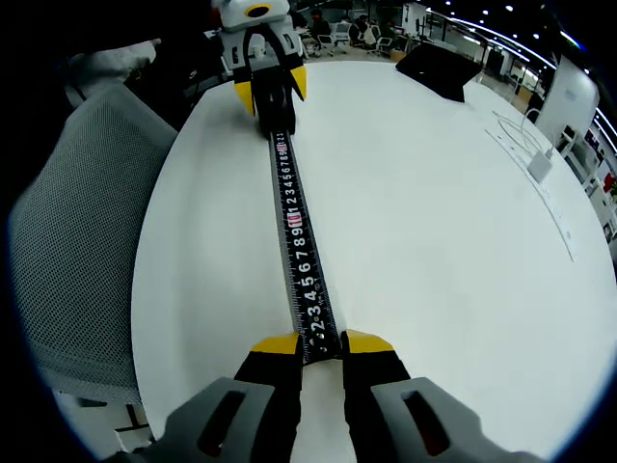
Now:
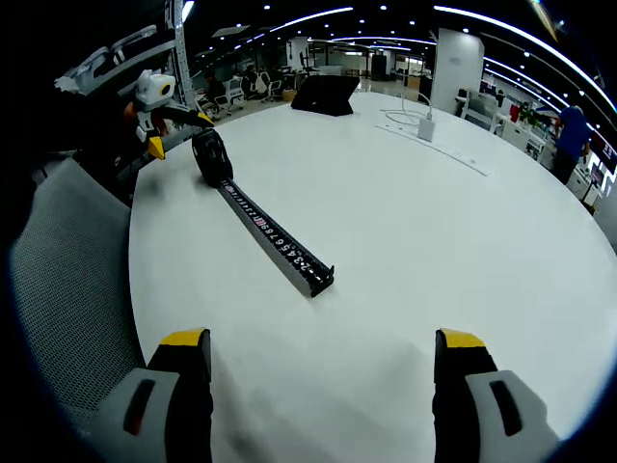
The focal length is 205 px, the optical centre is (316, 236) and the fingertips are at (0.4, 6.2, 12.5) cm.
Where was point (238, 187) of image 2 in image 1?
[292, 149]
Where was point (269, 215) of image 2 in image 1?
[307, 211]
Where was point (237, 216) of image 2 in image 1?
[273, 191]
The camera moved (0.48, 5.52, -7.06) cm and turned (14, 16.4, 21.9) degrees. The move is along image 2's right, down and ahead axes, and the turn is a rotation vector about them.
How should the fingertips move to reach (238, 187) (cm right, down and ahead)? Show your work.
In image 1: (292, 149)
Lens distortion: small
Corrected for the turn = (292, 149) rotated by (-14, -16.4, -21.9) degrees = (210, 224)
Parallax in y = 224 - 187 = 37 px
Pixels from centre = 224 - 236 = -12 px
Depth = (focal length * move down - pixels from centre * move ahead) / parallax = (205 * 5.52 - (-12) * (-7.06)) / 37 = (1131.6 - 84.72) / 37 = 1046.88 / 37 = 28.3 cm
Right of the camera ≈ -11.6 cm
Down from the camera ≈ -7.3 cm
From the fingertips = (right, down, depth) - fingertips = (-11.6, -7.3, 28.3) - (0.4, 6.2, 12.5) = (-12.0, -13.5, 15.8) cm
Would the fingertips close on that exact spot? no
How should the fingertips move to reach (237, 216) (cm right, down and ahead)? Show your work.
In image 1: (273, 191)
Lens distortion: small
Corrected for the turn = (273, 191) rotated by (-14, -16.4, -21.9) degrees = (202, 272)
Parallax in y = 272 - 216 = 56 px
Pixels from centre = 272 - 236 = 36 px
Depth = (focal length * move down - pixels from centre * move ahead) / parallax = (205 * 5.52 - 36 * (-7.06)) / 56 = (1131.6 - (-254.16)) / 56 = 1385.76 / 56 = 24.7 cm
Right of the camera ≈ -10.0 cm
Down from the camera ≈ -2.6 cm
From the fingertips = (right, down, depth) - fingertips = (-10.0, -2.6, 24.7) - (0.4, 6.2, 12.5) = (-10.4, -8.8, 12.2) cm
Would the fingertips close on that exact spot? no
